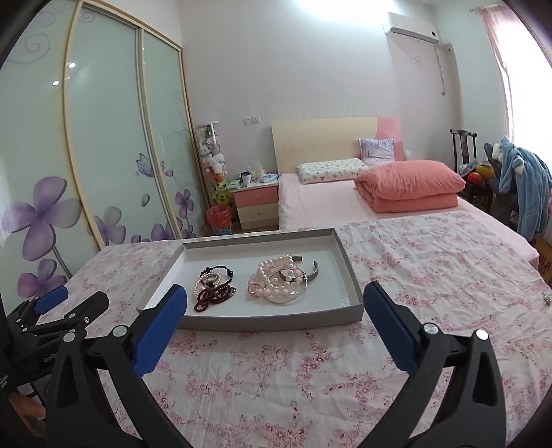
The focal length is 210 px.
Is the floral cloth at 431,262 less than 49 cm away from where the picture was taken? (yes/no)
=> yes
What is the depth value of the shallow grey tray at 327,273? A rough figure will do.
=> 34 cm
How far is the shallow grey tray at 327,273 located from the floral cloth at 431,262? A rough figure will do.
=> 20 cm
